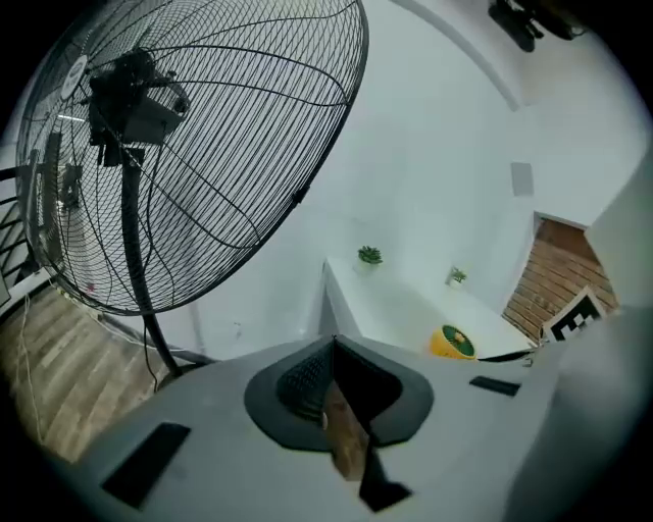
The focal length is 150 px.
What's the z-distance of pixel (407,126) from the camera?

15.8 inches

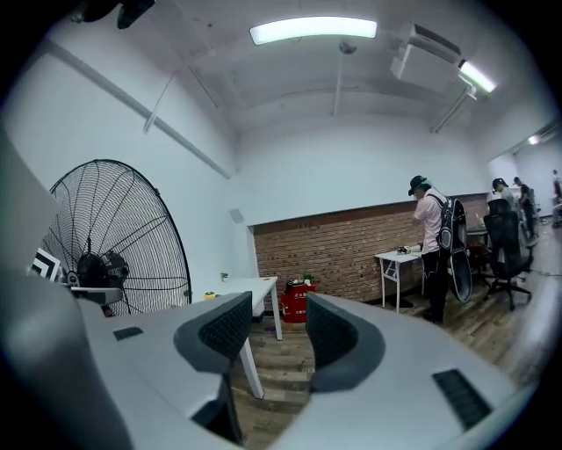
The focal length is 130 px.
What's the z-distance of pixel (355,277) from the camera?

62.4 inches

